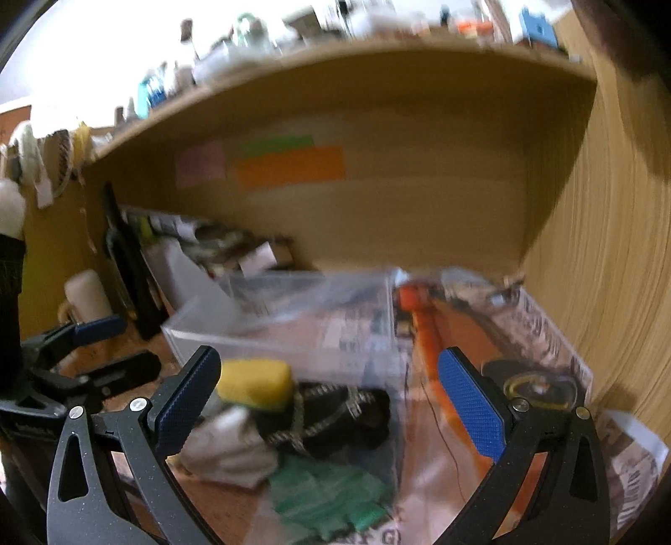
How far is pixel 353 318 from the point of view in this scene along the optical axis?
1.255 feet

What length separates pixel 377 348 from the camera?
318 millimetres

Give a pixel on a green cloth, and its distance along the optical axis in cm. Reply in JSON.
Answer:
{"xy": [331, 499], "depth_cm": 12.7}

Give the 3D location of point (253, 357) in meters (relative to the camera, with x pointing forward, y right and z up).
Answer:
(0.241, -0.076, -0.080)

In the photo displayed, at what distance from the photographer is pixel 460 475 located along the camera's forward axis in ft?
0.457

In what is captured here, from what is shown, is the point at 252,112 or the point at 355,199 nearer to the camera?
the point at 252,112

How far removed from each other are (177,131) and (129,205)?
0.813ft

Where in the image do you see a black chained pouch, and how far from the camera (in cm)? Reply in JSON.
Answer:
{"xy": [335, 414], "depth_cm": 16.4}

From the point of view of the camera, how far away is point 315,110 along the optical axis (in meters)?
0.358

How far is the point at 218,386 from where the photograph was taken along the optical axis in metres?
0.193

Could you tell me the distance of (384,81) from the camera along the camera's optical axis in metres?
0.232

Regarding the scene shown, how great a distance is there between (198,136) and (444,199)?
45.9cm

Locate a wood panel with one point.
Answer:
(607, 260)

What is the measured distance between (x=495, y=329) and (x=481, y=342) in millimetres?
43

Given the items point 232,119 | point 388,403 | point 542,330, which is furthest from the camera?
point 232,119

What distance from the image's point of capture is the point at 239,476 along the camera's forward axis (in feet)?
0.475

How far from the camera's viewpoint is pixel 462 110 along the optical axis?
0.973 ft

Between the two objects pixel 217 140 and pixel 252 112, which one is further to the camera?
pixel 217 140

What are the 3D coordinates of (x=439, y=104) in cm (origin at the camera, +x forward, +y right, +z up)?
(30.4, 16.9, 26.4)

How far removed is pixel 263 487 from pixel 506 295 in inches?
18.09
